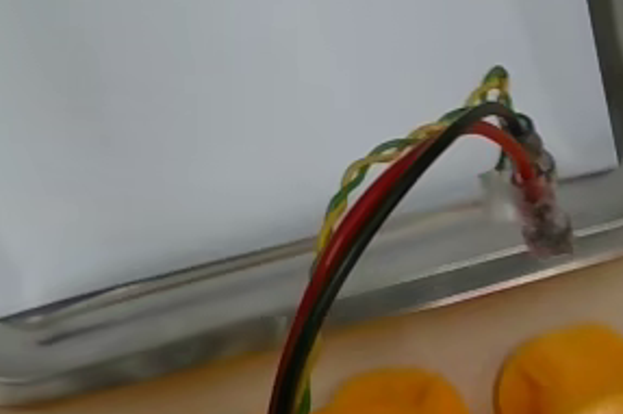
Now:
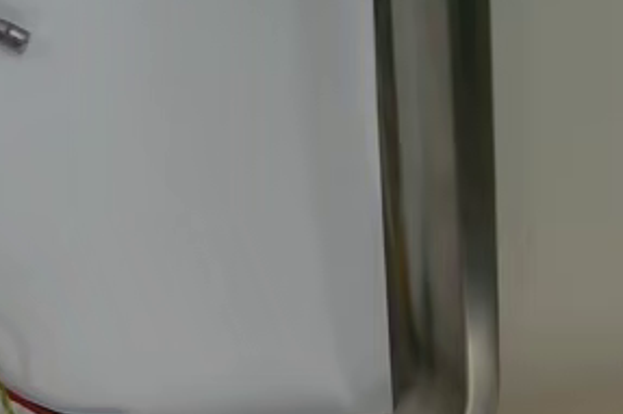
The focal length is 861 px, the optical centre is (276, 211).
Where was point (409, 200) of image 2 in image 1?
out of view
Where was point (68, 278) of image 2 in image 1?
[271, 58]
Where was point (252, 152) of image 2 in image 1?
out of view
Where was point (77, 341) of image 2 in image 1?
[287, 122]
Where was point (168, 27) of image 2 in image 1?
out of view
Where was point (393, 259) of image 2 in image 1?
out of view
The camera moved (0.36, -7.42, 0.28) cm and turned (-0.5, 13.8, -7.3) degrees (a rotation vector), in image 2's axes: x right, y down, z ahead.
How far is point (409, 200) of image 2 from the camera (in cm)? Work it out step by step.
Match in image 1: out of view, so can't triangulate
Estimated depth ≈ 26.5 cm
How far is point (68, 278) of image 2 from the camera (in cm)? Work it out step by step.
Match in image 1: (271, 58)
Lens distortion: small
Without the rotation = (271, 58) rotated by (0.5, -13.8, 7.3) degrees = (81, 33)
Parallax in y = 33 − 278 = -245 px
Pixels from centre = 33 − 211 = -178 px
Depth = (focal length × move down − pixels from centre × move ahead) ÷ parallax = (861 × (-7.42) − (-178) × 0.28) ÷ (-245) = (-6388.62 − (-49.84)) ÷ (-245) = -6338.78 ÷ (-245) = 25.9 cm
